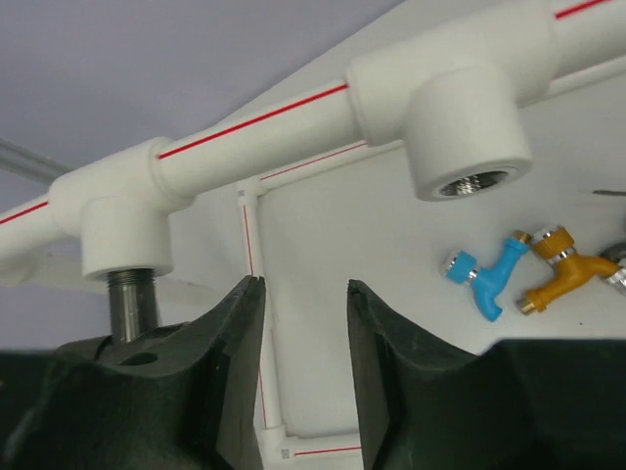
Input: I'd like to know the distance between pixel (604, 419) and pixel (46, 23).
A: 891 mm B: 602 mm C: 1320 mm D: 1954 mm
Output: B
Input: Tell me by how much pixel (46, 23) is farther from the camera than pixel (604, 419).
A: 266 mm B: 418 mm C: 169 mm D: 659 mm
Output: B
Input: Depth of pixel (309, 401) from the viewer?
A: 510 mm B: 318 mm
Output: A
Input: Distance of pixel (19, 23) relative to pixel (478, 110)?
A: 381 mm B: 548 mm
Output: B
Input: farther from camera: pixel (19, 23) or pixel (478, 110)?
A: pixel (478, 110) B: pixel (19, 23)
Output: B
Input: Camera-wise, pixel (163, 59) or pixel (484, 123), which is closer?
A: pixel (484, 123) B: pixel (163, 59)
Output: A
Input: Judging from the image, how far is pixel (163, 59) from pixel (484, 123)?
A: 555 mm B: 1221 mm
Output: A
